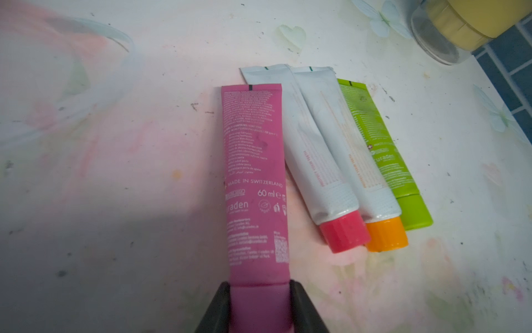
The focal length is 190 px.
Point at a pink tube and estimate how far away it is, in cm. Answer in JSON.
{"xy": [255, 184], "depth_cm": 9.2}
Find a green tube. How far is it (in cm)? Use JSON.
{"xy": [416, 217], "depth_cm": 13.7}
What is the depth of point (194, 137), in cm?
13.5
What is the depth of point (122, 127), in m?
0.123
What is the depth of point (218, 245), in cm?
11.7
